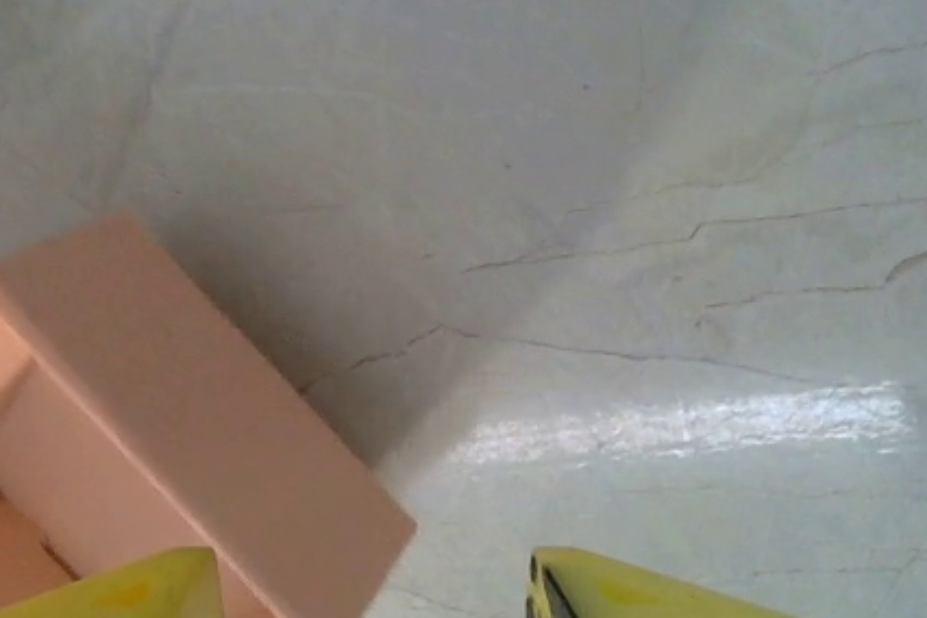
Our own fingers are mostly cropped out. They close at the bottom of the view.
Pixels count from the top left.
the paper box at (35, 421) side relative to gripper (left/right) ... left
TCP to the paper box at (35, 421) along tool axis (cm) ... 14.8
